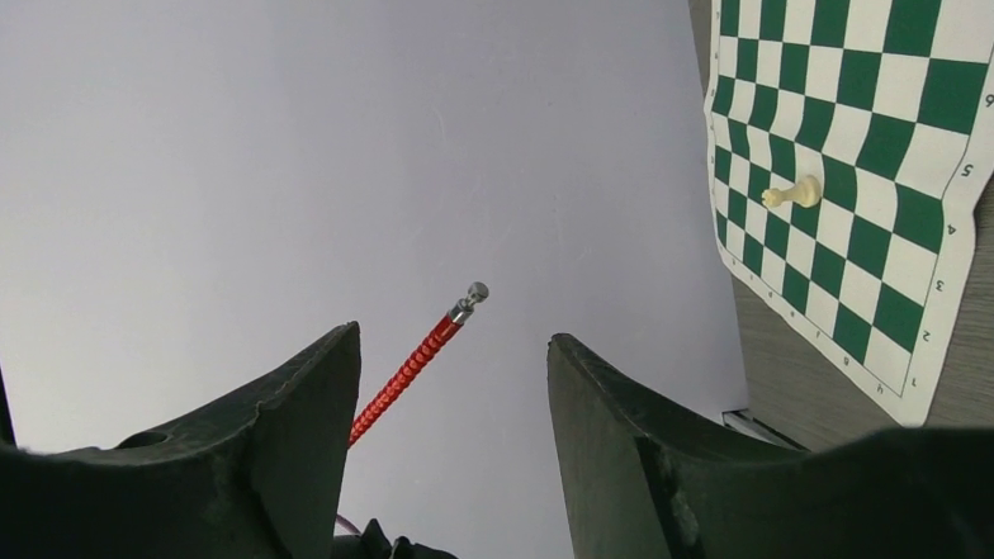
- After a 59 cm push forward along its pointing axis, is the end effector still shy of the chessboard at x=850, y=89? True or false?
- False.
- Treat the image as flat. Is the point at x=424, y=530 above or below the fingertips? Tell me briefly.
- The point at x=424, y=530 appears below the fingertips in the image.
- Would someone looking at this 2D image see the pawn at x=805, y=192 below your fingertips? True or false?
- False.
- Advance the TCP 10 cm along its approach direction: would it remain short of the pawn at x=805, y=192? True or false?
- True.
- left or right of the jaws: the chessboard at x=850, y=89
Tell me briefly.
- Easy: right.
